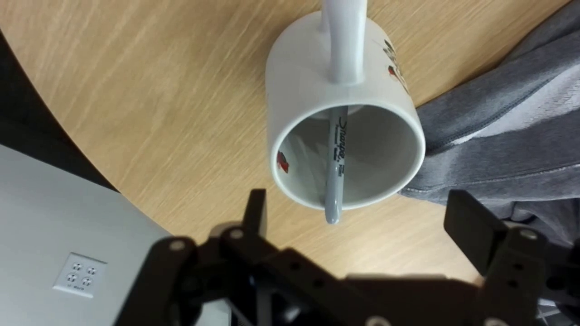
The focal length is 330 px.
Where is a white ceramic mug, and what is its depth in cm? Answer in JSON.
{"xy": [308, 86], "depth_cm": 17.1}
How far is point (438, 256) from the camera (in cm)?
48.0
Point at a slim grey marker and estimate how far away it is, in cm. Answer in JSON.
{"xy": [335, 168], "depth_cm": 20.8}
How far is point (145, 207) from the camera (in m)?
0.385
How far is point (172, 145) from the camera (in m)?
0.317
